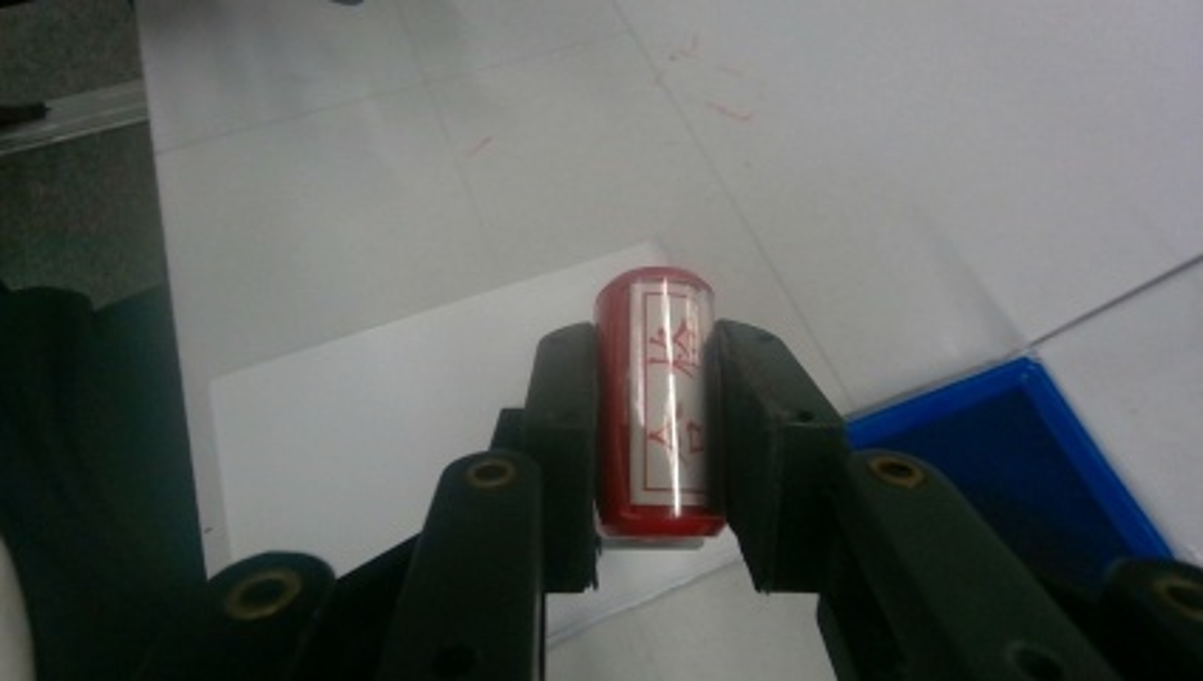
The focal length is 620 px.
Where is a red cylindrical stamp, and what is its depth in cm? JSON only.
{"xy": [656, 495], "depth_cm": 8.7}
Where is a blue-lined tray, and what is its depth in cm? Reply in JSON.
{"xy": [991, 427], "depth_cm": 18.1}
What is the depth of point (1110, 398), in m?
0.202
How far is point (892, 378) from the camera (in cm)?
20.2
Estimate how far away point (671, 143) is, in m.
0.242
